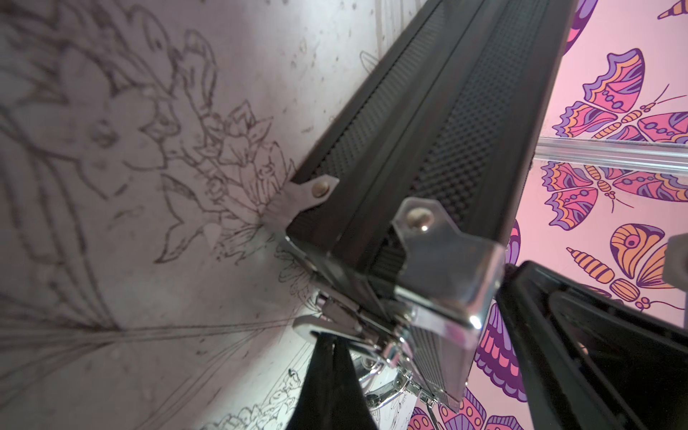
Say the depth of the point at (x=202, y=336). It's about 7.1 centimeters away.
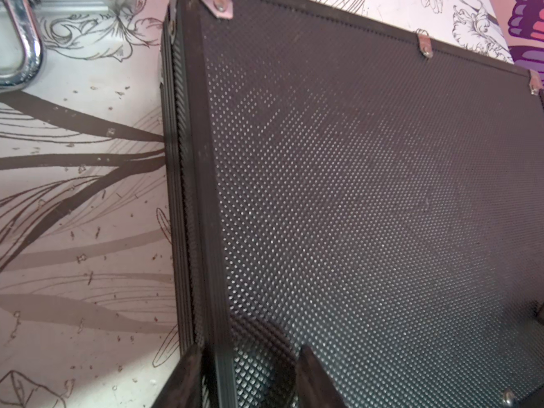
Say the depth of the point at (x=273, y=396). It's about 9.0 centimeters away.
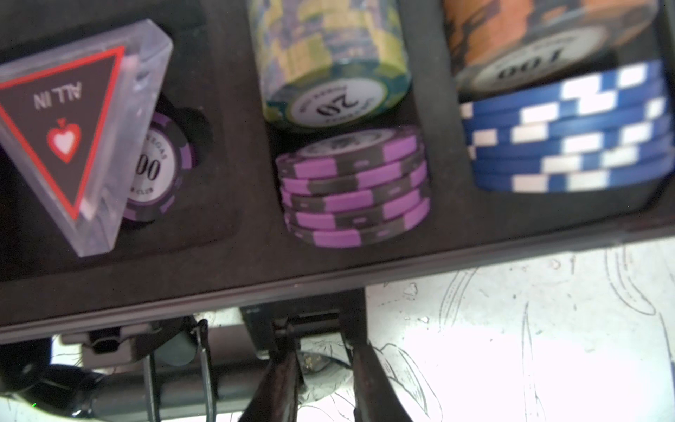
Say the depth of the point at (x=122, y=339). It's about 7.3 centimeters away.
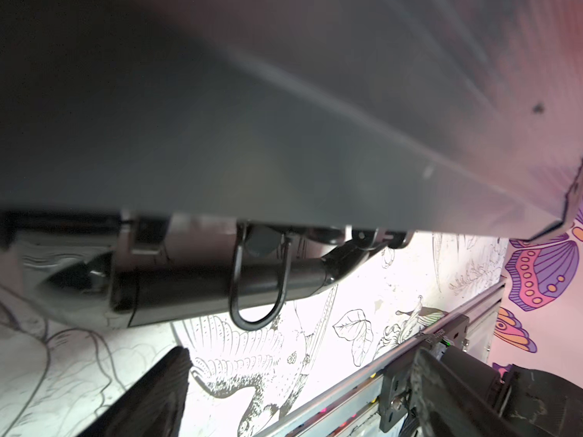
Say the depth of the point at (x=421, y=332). It's about 30.0 centimeters away.
